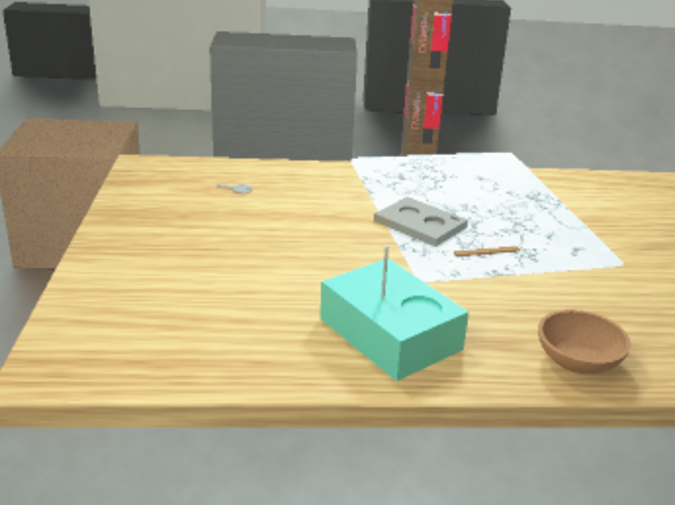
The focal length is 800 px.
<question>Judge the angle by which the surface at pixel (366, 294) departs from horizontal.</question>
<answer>~0°</answer>
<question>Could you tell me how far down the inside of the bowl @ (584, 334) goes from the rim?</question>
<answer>~27 millimetres</answer>
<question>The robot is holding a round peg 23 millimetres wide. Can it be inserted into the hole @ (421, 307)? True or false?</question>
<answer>True</answer>
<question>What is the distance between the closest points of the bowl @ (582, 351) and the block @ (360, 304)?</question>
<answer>~74 millimetres</answer>
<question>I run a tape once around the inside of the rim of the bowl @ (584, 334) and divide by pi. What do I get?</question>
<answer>~86 millimetres</answer>
